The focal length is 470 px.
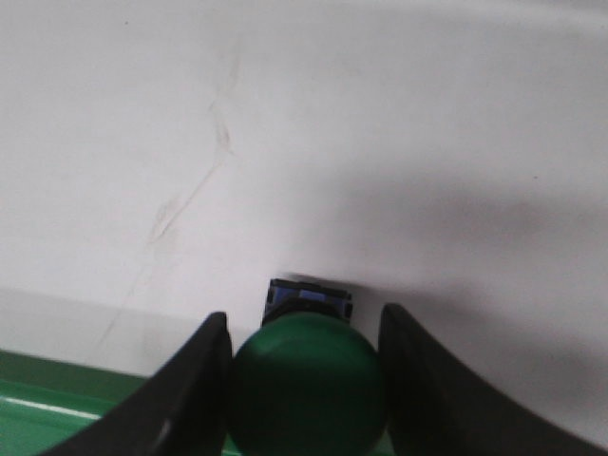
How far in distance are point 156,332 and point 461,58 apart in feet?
0.53

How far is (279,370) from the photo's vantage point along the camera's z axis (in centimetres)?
10.4

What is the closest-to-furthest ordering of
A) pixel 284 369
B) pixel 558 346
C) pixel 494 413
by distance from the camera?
pixel 494 413, pixel 284 369, pixel 558 346

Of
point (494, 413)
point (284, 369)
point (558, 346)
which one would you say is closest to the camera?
point (494, 413)

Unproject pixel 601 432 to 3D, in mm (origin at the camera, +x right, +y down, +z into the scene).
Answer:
(114, 82, 178)

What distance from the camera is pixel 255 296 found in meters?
0.18

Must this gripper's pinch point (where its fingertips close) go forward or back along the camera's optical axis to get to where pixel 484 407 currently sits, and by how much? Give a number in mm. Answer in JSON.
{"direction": "back", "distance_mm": 46}

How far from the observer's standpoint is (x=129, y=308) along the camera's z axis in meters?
0.18

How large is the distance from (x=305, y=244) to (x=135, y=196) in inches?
2.79

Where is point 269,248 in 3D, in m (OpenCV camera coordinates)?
(-0.013, 0.012, 0.185)

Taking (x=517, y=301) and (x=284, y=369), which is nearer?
(x=284, y=369)

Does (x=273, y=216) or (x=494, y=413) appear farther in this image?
(x=273, y=216)

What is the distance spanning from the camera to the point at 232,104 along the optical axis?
188 millimetres

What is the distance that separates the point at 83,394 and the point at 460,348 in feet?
0.45

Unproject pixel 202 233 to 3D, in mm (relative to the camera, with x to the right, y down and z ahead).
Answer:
(-39, 6, 186)

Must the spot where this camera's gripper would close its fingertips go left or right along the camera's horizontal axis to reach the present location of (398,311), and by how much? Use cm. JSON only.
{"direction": "right", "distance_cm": 2.0}

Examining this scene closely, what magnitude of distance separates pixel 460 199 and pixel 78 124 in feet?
0.51

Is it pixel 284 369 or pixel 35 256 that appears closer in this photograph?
pixel 284 369

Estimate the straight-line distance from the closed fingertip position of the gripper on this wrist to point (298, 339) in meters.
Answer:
0.01

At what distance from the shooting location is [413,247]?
183 millimetres

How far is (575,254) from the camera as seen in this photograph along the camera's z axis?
18.1 centimetres

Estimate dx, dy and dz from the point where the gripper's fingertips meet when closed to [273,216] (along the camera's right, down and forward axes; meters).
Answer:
(-0.014, -0.032, 0.069)

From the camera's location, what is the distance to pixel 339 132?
0.610 ft

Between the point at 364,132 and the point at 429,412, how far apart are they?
12.7 centimetres

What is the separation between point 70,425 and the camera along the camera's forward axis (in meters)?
0.16

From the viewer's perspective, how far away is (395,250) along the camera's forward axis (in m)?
0.18

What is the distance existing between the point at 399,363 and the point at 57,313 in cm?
14.7
